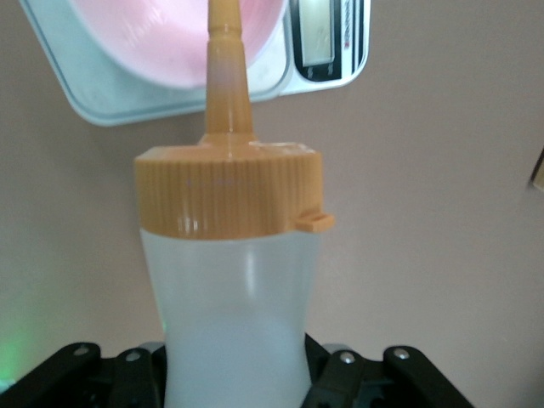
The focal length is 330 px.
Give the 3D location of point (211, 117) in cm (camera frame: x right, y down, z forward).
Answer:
(-1.8, -2.6, 9.6)

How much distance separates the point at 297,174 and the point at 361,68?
0.100 meters

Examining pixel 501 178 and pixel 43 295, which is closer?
pixel 501 178

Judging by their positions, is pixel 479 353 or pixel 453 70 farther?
pixel 479 353

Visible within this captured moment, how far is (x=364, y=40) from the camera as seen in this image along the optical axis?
22.1 centimetres

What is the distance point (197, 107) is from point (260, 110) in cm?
5.6

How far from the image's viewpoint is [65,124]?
253mm

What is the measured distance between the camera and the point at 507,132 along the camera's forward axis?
0.292 meters

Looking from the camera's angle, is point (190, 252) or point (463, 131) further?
point (463, 131)

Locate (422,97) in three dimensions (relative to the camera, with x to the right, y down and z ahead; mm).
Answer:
(122, -89, 267)

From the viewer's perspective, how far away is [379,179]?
309mm

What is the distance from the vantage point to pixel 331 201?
0.318 metres

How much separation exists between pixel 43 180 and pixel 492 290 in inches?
20.31

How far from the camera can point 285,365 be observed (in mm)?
106

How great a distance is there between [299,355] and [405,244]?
282 millimetres

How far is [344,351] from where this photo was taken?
0.376 ft

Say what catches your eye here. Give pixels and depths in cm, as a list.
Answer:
- pink cup [162, 42]: 15.1 cm

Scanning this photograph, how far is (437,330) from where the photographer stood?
0.461 m
